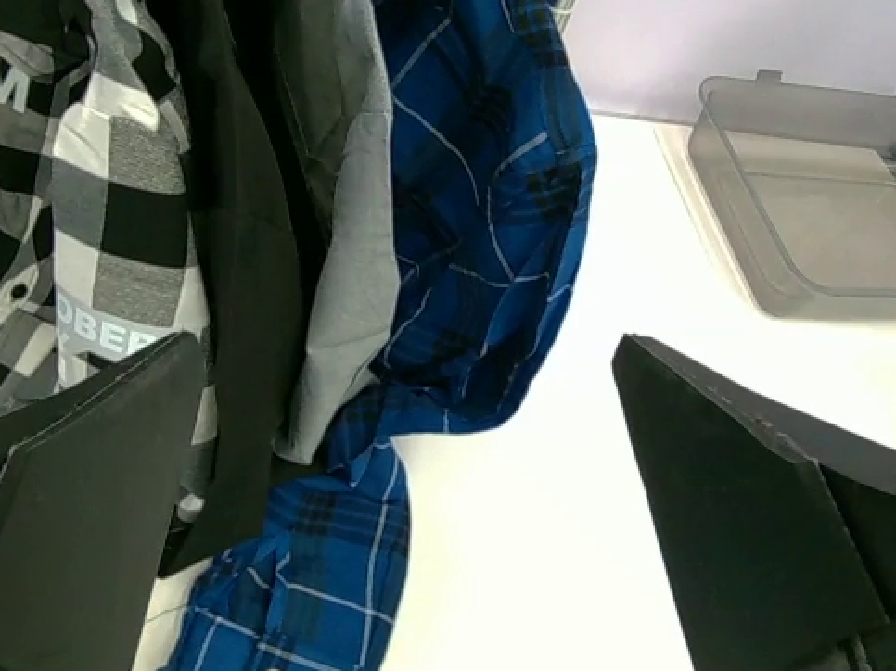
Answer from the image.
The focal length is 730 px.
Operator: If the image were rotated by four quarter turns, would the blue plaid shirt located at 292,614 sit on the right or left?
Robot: left
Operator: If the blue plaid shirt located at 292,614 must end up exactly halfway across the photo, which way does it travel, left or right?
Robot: right
